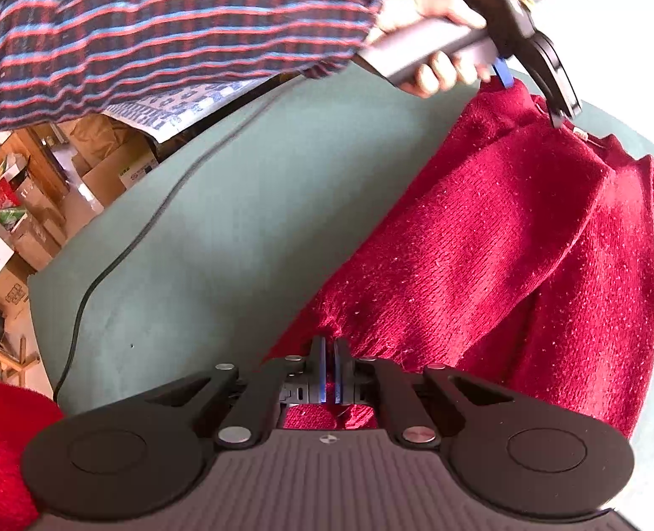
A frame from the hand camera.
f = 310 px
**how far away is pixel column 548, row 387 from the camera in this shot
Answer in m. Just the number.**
0.133

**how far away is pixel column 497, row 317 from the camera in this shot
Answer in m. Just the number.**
0.170

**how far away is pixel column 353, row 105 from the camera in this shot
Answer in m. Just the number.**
0.338

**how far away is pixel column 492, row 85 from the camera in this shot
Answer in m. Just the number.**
0.272

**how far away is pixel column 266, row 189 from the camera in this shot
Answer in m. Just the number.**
0.270

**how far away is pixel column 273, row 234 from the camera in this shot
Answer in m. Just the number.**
0.240

